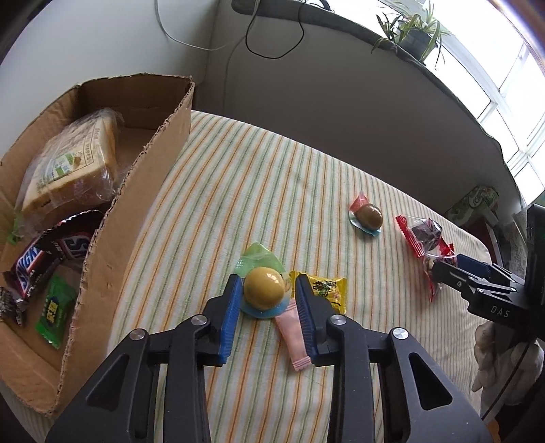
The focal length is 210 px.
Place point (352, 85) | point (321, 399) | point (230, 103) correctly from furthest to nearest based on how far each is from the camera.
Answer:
point (230, 103) → point (352, 85) → point (321, 399)

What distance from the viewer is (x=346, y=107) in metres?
0.490

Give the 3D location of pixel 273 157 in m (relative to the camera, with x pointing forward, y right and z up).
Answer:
(0.203, 0.005, 0.068)

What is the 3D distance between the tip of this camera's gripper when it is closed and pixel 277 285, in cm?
0.9

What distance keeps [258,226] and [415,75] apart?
0.593 meters

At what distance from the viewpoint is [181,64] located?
344 mm

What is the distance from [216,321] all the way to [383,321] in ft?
0.479

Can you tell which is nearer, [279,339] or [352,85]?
[279,339]

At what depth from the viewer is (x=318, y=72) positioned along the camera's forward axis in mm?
428

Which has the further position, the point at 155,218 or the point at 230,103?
the point at 230,103

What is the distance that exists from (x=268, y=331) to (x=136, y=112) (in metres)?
0.235

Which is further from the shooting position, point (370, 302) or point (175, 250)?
point (370, 302)

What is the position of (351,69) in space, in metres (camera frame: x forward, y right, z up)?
(0.394, 0.212, 0.403)

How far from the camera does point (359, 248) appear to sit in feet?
0.581

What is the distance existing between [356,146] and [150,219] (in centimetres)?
62.7

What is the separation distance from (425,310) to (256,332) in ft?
0.601

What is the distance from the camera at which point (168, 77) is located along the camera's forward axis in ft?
0.453

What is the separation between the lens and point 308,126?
0.574 metres

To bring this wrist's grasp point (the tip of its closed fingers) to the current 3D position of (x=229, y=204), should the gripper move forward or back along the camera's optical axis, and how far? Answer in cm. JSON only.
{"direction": "forward", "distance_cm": 3.1}

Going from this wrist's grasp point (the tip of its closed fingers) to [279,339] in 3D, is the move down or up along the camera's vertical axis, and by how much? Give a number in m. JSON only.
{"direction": "down", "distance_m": 0.040}

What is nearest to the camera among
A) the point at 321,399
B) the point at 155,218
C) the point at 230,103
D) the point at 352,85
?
the point at 321,399

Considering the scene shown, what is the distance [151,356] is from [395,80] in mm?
661

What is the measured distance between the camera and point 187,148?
0.183m

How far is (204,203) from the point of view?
157 millimetres

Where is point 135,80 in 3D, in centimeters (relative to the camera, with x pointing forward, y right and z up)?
(13.6, -13.1, 14.2)

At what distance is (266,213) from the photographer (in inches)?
6.61

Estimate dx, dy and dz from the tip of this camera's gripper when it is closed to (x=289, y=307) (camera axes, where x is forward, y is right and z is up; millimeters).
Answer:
(2, 14, -21)
